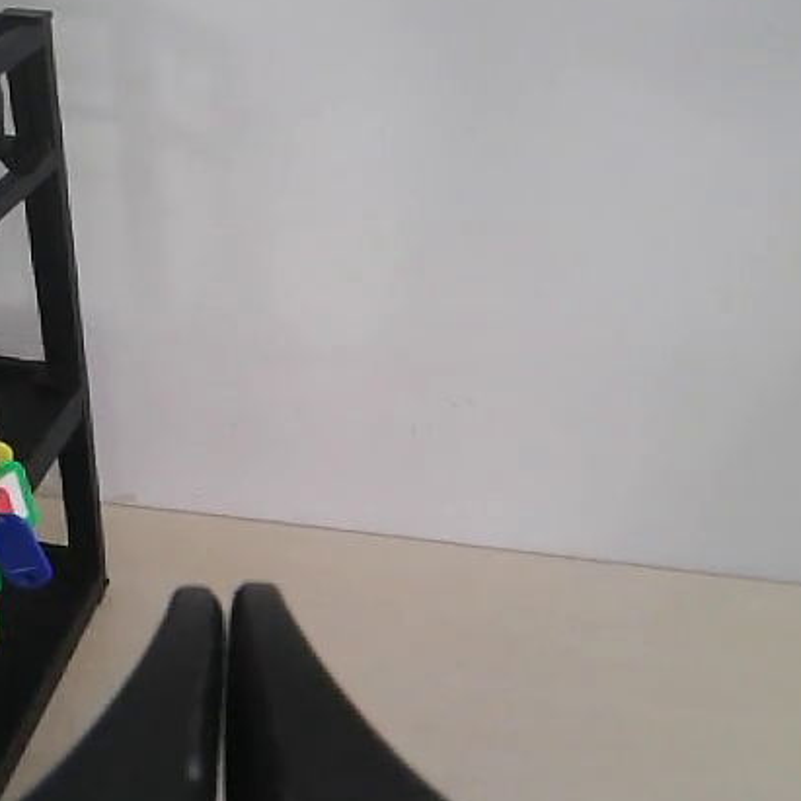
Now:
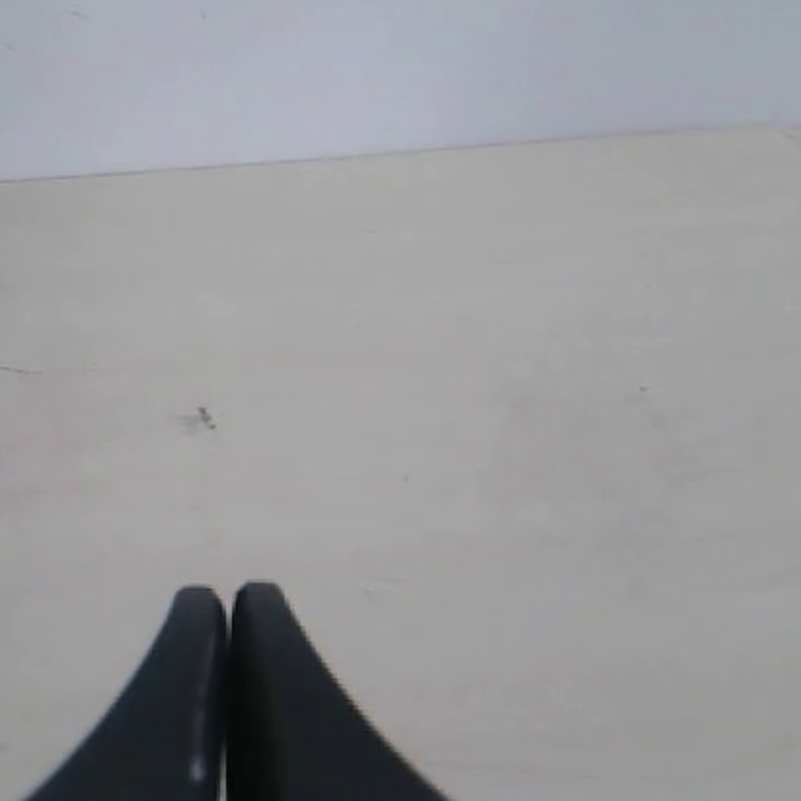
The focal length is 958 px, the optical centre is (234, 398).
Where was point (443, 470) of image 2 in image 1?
out of view
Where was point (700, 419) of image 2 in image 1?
out of view
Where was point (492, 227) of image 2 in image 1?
[662, 691]
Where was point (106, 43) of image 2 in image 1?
[320, 430]
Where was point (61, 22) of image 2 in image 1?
[284, 410]
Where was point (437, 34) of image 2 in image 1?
[631, 472]
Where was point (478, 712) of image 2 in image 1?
out of view
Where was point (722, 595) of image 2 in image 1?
out of view
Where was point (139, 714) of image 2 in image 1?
on the gripper
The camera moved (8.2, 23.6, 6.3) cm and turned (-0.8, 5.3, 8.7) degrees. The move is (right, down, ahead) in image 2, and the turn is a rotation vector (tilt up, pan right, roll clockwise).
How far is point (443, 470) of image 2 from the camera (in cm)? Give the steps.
Same point in image 1: out of view, so can't triangulate
Depth ≈ 39.4 cm
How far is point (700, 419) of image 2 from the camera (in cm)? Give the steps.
Same point in image 1: out of view, so can't triangulate
Depth ≈ 40.8 cm
